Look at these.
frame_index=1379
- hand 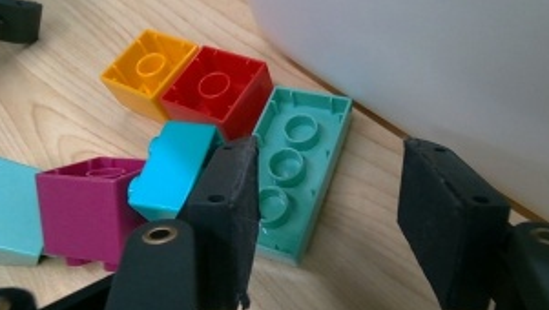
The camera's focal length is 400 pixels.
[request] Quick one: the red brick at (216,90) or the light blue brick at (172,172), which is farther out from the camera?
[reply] the red brick
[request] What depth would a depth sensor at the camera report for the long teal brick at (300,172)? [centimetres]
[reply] approx. 13.8 cm
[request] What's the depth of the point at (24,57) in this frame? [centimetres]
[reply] approx. 22.9 cm
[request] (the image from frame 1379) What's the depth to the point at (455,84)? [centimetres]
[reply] approx. 10.0 cm
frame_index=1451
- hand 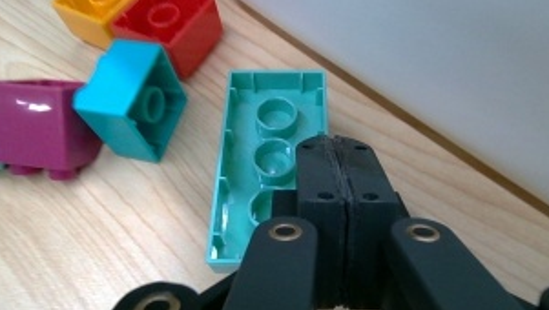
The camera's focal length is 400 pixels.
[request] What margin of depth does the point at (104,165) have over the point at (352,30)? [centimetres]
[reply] approx. 2.7 cm
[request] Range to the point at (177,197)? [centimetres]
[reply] approx. 14.6 cm
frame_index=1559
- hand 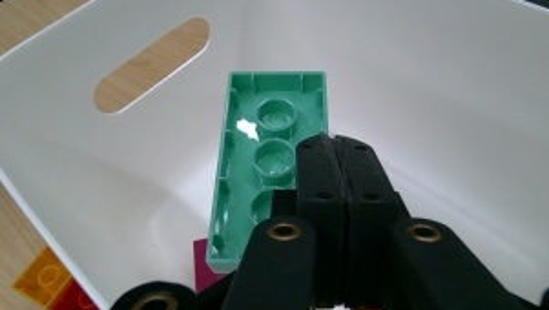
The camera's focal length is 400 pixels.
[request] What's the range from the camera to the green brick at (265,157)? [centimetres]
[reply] approx. 13.8 cm
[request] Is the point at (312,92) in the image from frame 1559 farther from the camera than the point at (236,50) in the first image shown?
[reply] nope
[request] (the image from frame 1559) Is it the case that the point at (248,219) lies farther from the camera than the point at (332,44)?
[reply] nope
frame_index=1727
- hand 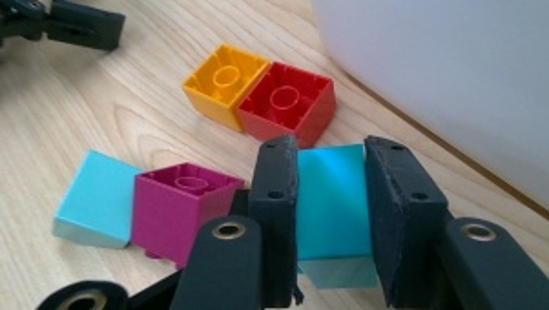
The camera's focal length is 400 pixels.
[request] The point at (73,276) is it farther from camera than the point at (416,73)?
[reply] yep
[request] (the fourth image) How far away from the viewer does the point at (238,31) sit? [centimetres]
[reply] approx. 23.9 cm
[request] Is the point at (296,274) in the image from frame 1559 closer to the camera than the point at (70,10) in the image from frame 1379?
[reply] yep
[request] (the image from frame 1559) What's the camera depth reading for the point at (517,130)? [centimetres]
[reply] approx. 19.1 cm
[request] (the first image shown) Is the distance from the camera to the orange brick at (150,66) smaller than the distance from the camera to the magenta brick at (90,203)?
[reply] nope
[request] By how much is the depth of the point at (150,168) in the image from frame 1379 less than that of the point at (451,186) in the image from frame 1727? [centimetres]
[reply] 2.5 cm
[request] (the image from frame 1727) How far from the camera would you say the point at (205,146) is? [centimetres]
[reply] approx. 19.5 cm
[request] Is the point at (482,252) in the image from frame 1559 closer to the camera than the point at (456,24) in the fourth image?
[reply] nope
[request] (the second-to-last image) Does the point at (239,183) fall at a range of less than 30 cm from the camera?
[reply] yep
